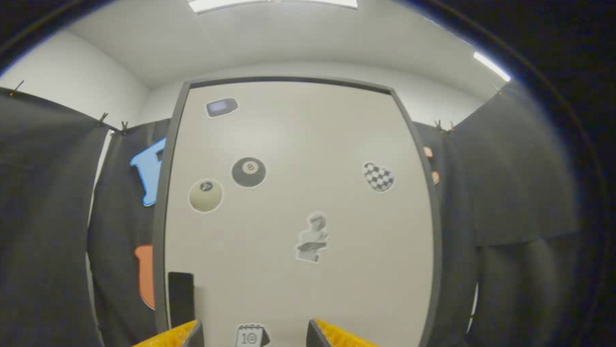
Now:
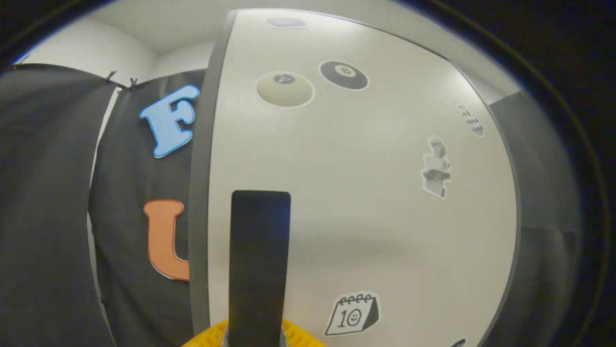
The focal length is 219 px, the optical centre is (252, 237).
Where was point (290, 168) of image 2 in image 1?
[207, 253]
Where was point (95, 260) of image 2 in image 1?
[93, 293]
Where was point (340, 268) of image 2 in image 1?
[241, 313]
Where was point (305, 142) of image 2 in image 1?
[217, 234]
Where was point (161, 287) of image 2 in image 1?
[151, 319]
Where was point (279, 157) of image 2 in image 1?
[200, 246]
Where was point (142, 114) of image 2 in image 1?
[132, 161]
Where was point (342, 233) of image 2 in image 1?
[241, 292]
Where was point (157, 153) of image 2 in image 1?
[146, 202]
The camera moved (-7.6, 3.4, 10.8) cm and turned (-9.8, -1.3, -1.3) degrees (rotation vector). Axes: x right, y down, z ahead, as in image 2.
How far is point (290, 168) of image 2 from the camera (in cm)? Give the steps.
Same point in image 1: (207, 253)
Lens distortion: too large to triangulate
Depth by eye ~ 15.1 cm
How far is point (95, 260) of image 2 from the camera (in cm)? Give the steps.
Same point in image 1: (93, 293)
Lens distortion: too large to triangulate
Depth by eye ~ 77.0 cm
